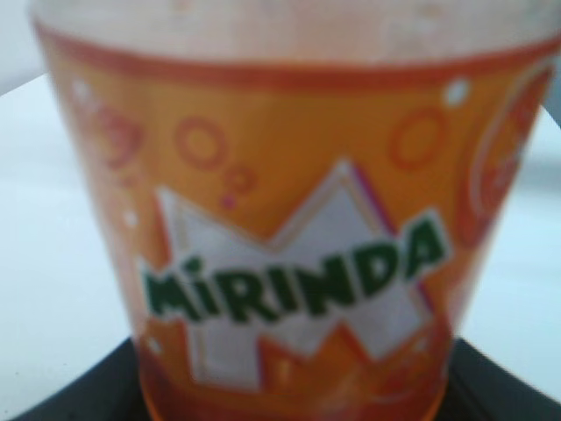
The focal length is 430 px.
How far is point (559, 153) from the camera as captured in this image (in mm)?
350

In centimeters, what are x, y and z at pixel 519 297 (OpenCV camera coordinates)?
(13.0, 5.5, 23.6)

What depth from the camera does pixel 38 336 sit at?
221 mm

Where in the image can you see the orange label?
[289,245]

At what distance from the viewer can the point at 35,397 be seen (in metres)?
0.195

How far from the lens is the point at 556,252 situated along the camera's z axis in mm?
263

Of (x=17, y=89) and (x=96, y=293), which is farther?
(x=17, y=89)

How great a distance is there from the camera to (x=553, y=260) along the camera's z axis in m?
0.257

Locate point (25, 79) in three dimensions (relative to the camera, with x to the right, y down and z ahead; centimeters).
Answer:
(-25.8, -11.8, 44.1)

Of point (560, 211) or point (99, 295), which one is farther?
point (560, 211)

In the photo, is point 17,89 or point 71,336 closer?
point 71,336

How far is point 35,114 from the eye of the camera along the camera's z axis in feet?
1.352

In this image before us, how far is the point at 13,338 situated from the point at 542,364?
0.259 metres

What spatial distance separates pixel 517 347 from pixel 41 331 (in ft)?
0.781

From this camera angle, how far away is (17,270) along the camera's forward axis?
0.844ft

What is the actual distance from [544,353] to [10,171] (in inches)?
14.74

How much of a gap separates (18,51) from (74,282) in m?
0.273

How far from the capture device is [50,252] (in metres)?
0.269
